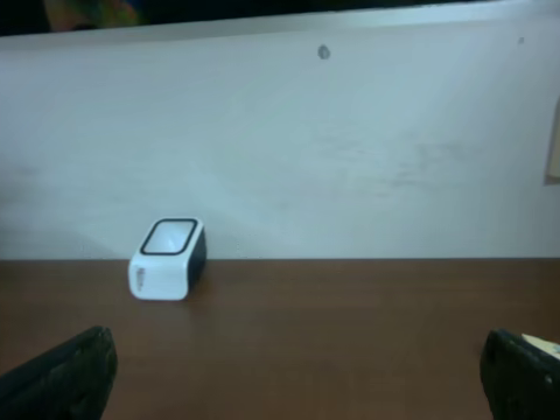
From the camera, how far is point [134, 119]? Measure in cm. Just the number. Answer: 64
Is point [28, 86] or is point [1, 317] the farther one from the camera? Answer: point [28, 86]
Guess how far point [1, 289] is from the lens. Measure in cm. Just the number. Answer: 64
Need to know the nearer one: point [26, 89] or point [77, 322]. Answer: point [77, 322]
What distance separates point [15, 385] from the camera? Measure in cm. Just the number. Answer: 7
